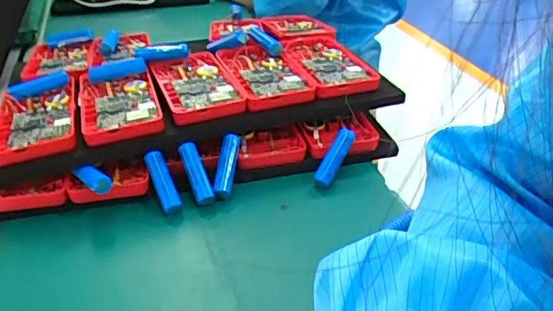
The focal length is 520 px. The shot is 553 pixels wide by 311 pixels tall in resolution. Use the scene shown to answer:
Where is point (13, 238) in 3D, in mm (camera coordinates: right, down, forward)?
(-192, 61, 381)

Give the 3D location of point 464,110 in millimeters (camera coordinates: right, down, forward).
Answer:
(625, -150, 1745)

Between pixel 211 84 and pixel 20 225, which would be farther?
pixel 211 84

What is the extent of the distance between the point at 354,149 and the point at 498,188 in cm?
17.2

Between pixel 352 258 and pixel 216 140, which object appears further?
pixel 216 140

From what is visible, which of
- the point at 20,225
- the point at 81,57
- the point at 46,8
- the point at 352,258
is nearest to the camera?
the point at 352,258

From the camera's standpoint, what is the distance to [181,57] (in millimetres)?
492

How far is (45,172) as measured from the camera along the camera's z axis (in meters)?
0.402

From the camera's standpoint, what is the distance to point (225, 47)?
513 millimetres

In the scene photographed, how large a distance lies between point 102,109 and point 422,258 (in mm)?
295

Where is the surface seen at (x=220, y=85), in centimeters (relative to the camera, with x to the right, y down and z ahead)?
(-4.8, -6.1, 45.6)

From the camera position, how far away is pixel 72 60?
1.740ft

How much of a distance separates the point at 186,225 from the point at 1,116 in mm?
183

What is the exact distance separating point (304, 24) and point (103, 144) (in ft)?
1.001

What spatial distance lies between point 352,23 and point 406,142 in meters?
0.772

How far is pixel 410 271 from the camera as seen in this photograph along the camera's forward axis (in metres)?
0.235

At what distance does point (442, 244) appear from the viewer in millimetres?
246

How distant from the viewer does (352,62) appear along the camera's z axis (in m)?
0.500

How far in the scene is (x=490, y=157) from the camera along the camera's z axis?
1.019ft

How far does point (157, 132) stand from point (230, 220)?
0.089 meters

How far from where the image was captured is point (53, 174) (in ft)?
1.329

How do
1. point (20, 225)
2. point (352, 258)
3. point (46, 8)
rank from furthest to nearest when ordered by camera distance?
point (46, 8) > point (20, 225) > point (352, 258)

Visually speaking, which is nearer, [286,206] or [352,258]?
[352,258]
